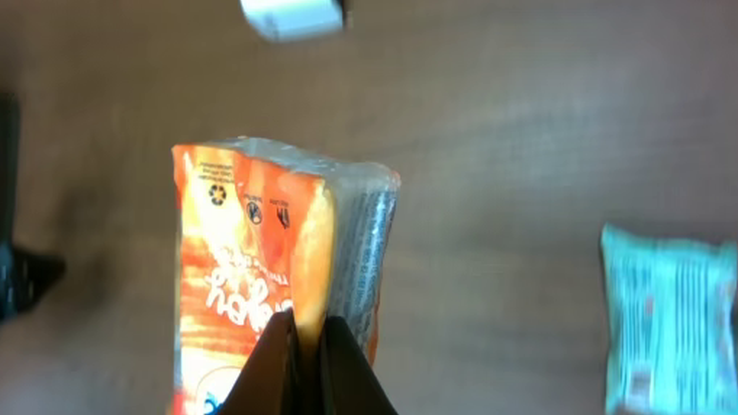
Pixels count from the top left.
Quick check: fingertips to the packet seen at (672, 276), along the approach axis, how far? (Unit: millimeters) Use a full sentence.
Looking down the gripper's axis, the fingertips are behind the packet seen at (672, 276) by 186 mm.

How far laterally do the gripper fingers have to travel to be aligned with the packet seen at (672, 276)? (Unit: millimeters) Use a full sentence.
The sideways correction needed to align the end effector with the packet seen at (672, 276) is 240 mm to the right.

